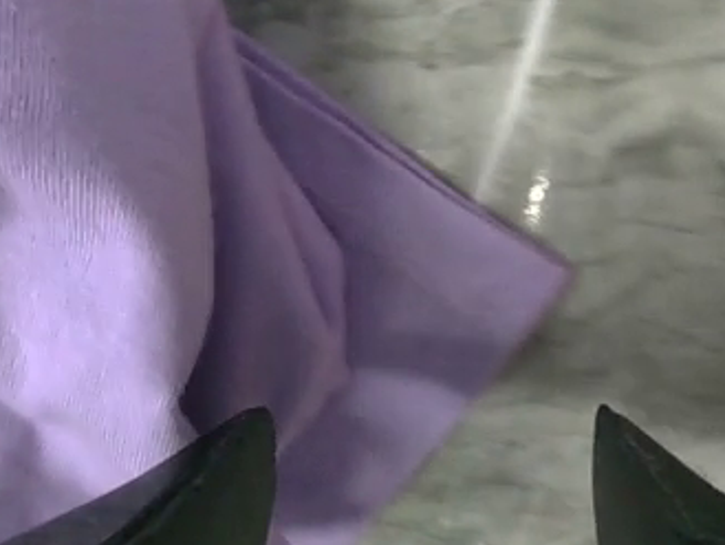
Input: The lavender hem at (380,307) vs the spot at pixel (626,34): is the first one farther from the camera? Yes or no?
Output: Yes.
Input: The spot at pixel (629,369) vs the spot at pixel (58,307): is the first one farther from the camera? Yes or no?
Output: Yes.
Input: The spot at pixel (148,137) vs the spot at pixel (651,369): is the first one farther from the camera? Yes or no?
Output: No.
